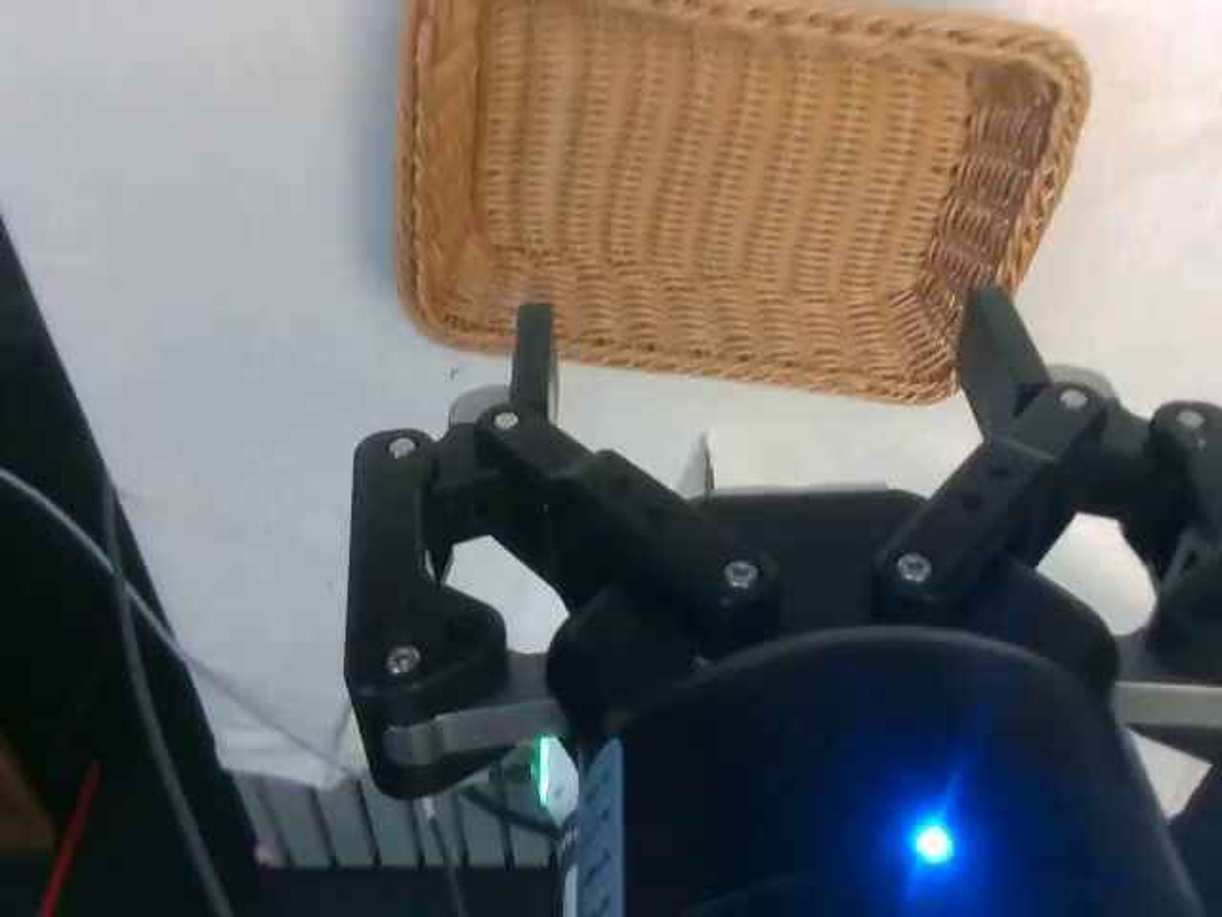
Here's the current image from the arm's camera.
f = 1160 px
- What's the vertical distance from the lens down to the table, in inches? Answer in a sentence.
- The camera is at 21.1 in.
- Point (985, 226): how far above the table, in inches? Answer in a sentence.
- Its height is 1.2 in.
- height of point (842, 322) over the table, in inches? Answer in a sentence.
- It's 0.7 in up.
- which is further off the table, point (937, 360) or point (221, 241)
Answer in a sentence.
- It's point (937, 360).
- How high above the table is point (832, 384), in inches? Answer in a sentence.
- Its height is 2.2 in.
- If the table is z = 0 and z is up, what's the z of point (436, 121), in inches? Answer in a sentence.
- It's 1.9 in up.
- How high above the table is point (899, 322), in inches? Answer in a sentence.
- It's 0.7 in up.
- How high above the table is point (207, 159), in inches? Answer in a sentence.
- Its height is 0.0 in.
